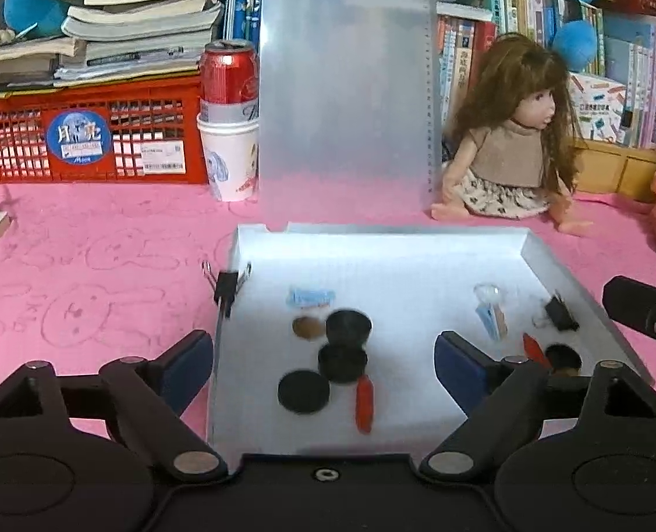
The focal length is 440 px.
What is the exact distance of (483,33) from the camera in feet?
1.594

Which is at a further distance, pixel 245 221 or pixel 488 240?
pixel 245 221

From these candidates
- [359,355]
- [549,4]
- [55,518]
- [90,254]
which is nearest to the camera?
[55,518]

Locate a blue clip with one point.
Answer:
(309, 297)

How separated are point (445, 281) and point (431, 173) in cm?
17.8

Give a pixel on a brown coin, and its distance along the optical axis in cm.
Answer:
(309, 328), 32.0 cm

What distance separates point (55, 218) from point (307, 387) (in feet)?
1.238

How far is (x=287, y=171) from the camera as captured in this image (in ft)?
1.588

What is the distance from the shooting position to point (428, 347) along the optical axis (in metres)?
0.320

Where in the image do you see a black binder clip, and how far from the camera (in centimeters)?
[559,314], 34.1 centimeters

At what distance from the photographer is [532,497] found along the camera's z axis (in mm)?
51

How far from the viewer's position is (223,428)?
0.775ft

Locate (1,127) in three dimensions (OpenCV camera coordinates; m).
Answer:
(-0.483, -0.193, 0.482)

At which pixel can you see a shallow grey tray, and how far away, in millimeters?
[387, 244], 411 millimeters

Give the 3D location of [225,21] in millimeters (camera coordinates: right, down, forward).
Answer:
(-125, -294, 455)

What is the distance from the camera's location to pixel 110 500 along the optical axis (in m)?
0.049

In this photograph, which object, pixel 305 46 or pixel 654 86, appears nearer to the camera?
pixel 305 46

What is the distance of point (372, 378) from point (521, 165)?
1.168 feet

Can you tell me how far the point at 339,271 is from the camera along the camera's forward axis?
15.36 inches

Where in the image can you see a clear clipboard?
(347, 99)

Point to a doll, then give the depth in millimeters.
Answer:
(510,139), 485 millimeters

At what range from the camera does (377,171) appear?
50.4 centimetres

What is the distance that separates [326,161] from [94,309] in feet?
0.989
